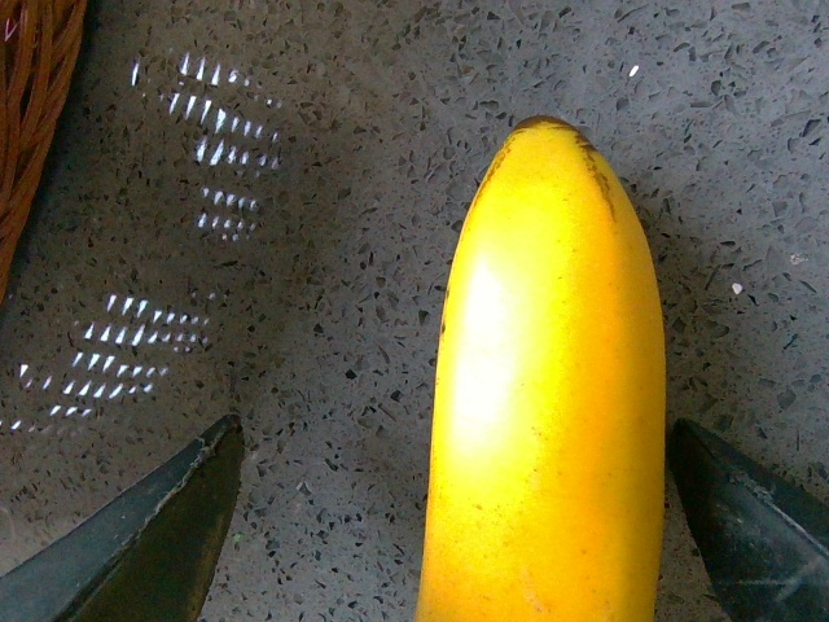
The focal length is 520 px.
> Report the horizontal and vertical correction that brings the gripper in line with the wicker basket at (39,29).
0.093 meters left, 0.068 meters up
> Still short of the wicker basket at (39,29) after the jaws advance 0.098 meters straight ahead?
No
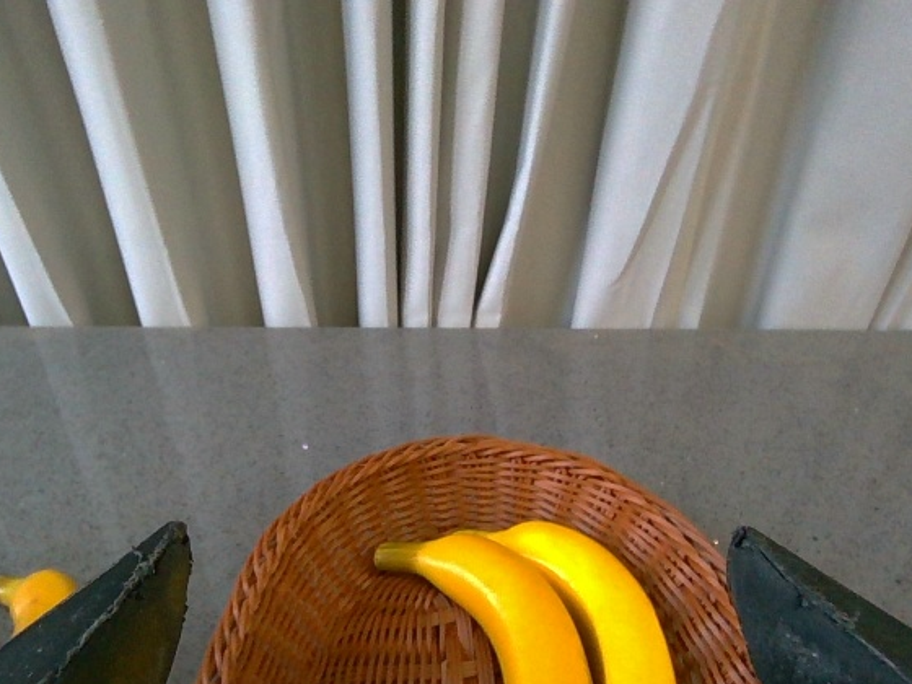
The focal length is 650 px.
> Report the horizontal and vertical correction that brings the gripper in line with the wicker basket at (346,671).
0.038 meters left, 0.211 meters down
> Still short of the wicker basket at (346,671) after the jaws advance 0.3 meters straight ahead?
No
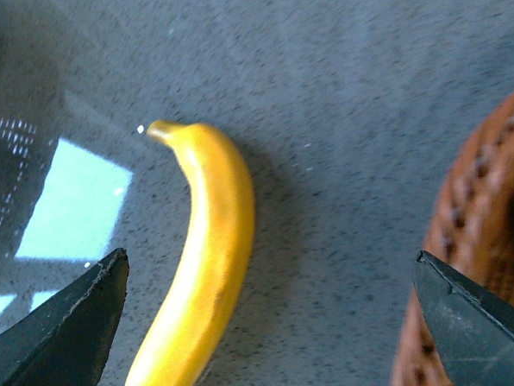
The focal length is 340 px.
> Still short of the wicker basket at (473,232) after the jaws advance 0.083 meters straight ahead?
No
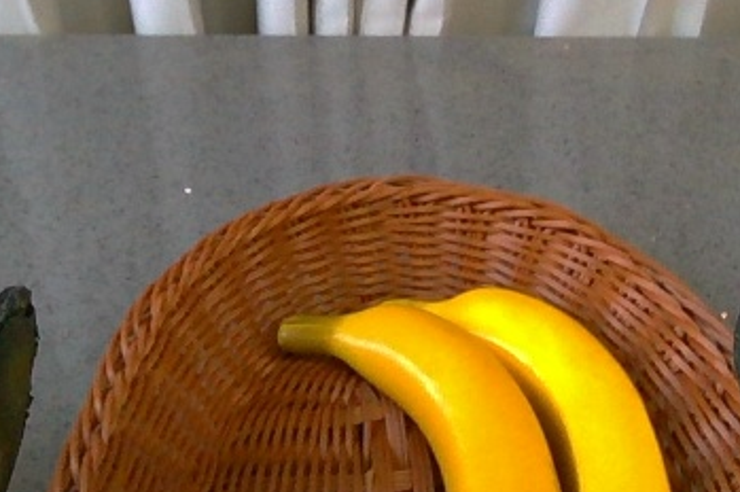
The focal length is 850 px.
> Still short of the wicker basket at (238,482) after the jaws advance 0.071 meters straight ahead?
Yes
